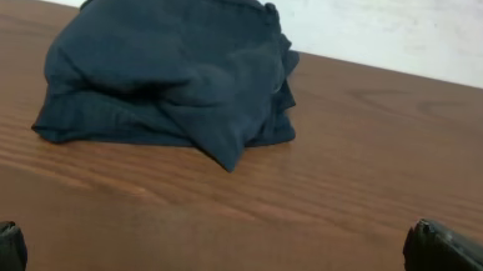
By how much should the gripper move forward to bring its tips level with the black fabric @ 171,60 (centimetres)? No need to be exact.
26 cm

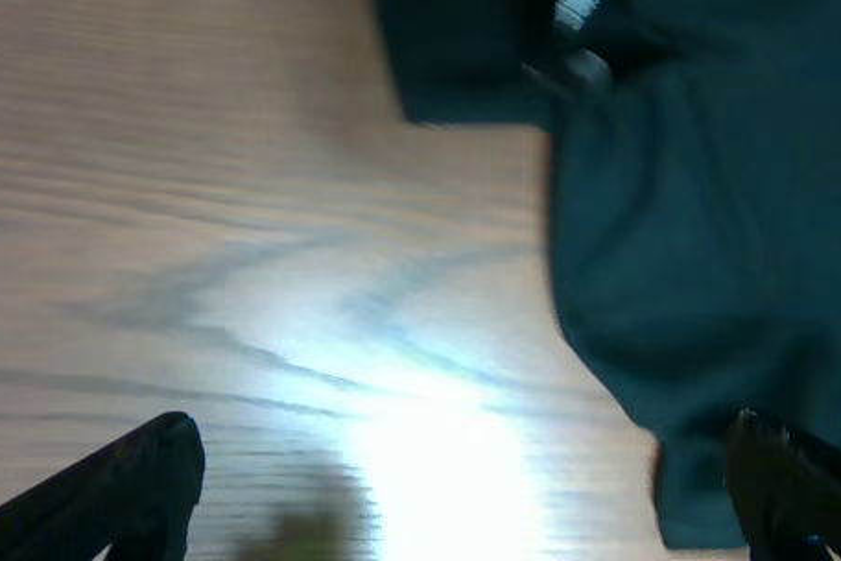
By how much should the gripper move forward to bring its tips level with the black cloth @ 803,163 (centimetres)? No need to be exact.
22 cm

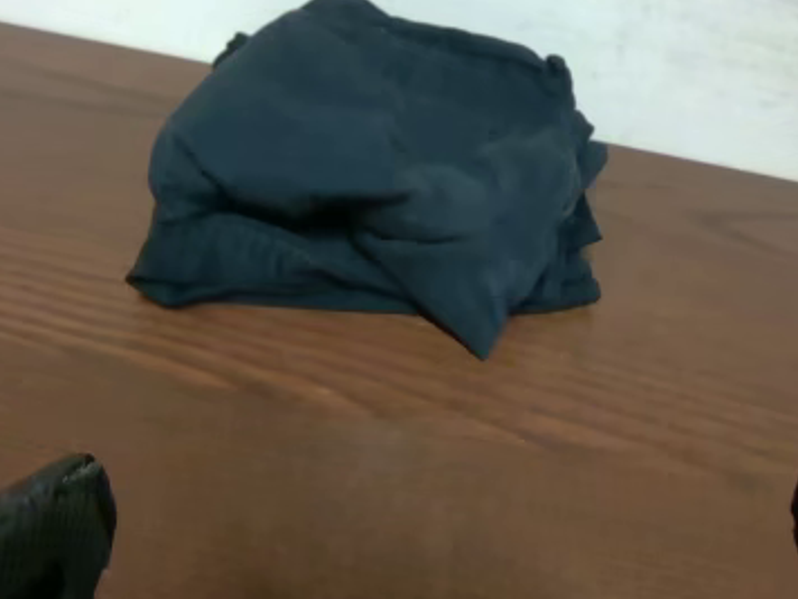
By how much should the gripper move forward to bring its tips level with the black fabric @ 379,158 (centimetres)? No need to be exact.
26 cm

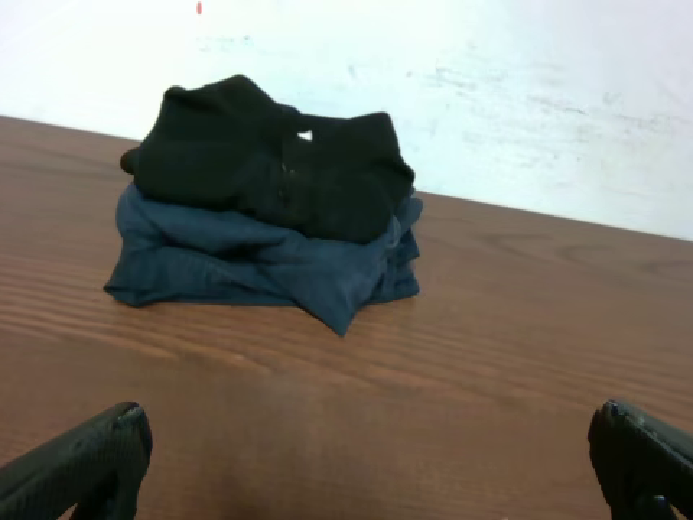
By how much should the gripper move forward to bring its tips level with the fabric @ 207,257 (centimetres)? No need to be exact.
24 cm

